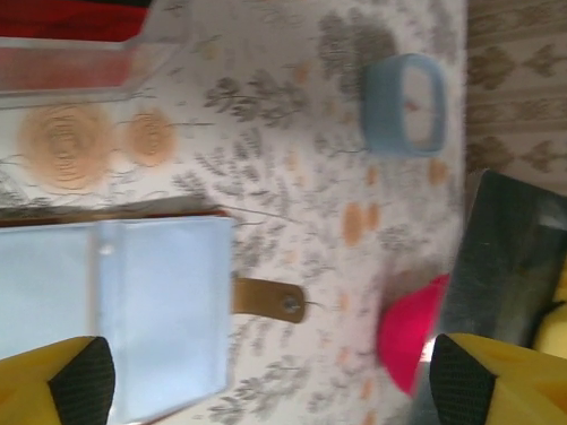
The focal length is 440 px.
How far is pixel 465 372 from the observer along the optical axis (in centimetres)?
8.1

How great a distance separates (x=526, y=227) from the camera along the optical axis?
0.395 ft

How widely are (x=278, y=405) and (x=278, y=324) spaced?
0.188 feet

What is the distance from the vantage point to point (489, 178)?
0.366 ft

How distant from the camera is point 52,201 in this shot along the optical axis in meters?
0.18

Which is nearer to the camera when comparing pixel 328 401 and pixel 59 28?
pixel 59 28

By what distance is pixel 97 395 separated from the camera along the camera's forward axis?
8.6 centimetres

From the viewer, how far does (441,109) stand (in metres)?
0.43

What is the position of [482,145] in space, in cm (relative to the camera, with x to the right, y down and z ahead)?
(31.4, -10.7, 70.5)

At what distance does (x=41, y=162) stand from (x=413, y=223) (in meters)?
0.42

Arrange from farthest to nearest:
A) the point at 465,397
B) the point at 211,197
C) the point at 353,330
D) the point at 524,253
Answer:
1. the point at 353,330
2. the point at 211,197
3. the point at 524,253
4. the point at 465,397

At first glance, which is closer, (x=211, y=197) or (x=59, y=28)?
(x=59, y=28)

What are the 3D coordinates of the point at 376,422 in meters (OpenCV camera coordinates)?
(0.092, 0.209, 0.451)

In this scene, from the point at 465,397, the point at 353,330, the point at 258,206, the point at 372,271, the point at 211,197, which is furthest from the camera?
the point at 372,271

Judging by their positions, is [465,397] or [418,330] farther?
[418,330]

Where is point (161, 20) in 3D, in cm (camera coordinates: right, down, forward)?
(-6.1, -9.6, 21.4)

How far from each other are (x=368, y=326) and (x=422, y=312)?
0.05m

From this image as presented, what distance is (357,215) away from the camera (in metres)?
0.40

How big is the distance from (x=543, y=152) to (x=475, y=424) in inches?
27.05

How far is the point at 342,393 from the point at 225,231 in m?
0.23

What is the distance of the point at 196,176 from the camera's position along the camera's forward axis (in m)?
0.24

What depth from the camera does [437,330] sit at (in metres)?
0.12

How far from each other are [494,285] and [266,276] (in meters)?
0.19
